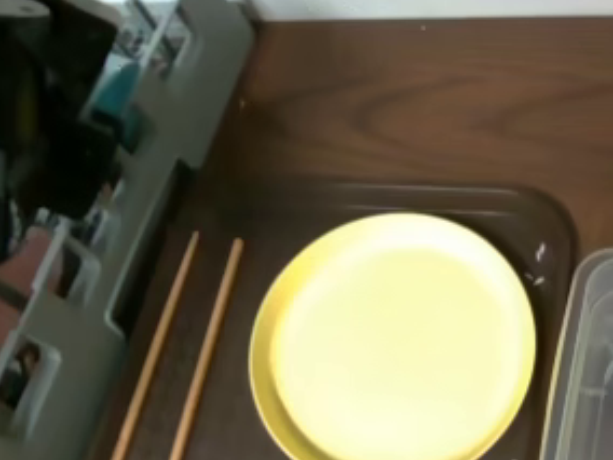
- In this picture, how far from the camera is point 331,143? Measure in cm. Digits only.
= 56.3
- Guess how far point 547,31 is from the lens. Measure in cm. Digits only.
= 54.5
- Please tell me the depth of point 294,357 as seen from the camera. Measure in cm. Digits only.
= 48.0
- I'm trying to tell which is farther from the camera, point 221,50 or point 575,158.
= point 221,50
